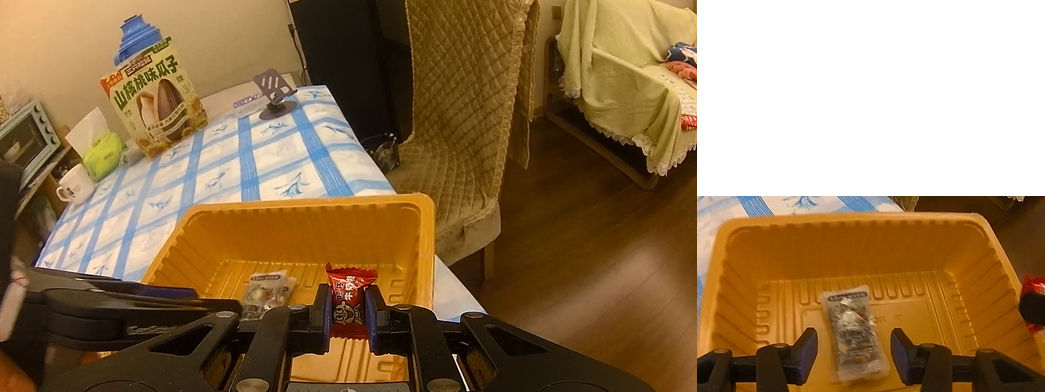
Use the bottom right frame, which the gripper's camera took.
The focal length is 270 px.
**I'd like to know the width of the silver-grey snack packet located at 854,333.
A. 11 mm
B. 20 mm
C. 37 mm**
C

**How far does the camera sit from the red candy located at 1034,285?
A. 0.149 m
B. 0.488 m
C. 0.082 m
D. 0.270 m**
A

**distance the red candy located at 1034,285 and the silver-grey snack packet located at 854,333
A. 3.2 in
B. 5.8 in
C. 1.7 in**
B

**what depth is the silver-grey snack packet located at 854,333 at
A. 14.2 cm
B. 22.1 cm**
B

